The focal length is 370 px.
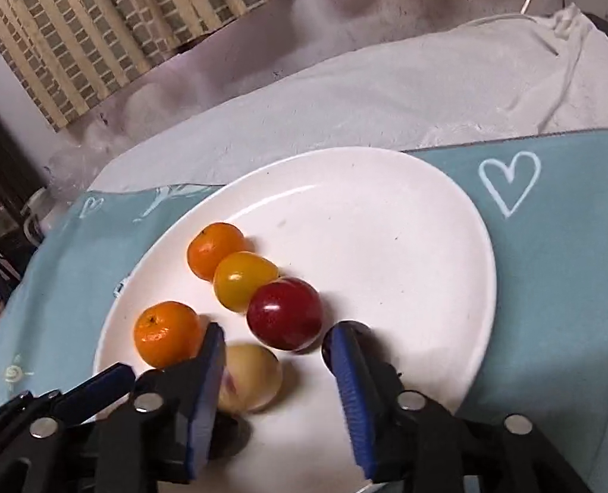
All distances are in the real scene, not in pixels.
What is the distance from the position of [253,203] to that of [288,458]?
0.199 m

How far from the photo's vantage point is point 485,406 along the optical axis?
13.4cm

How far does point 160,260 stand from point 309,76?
13.04 inches

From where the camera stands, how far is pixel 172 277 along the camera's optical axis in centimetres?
27.9

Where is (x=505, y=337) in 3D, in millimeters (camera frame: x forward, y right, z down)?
(149, 95, 42)

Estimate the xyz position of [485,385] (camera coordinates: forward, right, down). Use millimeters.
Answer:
(140, 82, 62)

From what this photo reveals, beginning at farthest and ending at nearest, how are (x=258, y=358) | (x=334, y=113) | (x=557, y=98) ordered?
1. (x=334, y=113)
2. (x=557, y=98)
3. (x=258, y=358)

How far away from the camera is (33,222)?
2.809 ft

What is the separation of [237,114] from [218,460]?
0.456 metres

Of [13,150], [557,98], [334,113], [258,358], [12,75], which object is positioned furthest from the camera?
[13,150]

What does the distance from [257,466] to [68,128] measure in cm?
144.8

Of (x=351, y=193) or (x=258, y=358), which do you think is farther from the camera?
(x=351, y=193)

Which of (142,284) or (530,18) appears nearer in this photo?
(142,284)

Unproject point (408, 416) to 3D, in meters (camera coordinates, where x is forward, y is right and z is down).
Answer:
(0.071, 0.023, 0.037)

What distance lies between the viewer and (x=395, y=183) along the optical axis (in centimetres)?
23.0

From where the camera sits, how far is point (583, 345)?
0.394 ft

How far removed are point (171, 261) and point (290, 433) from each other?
17.5 cm

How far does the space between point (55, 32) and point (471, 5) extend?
1.207 meters

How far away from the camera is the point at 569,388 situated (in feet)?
0.375

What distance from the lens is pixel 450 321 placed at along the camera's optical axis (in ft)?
0.520

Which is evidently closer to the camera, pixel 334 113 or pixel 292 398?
pixel 292 398

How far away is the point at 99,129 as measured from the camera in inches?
45.13

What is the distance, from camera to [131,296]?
0.262 meters
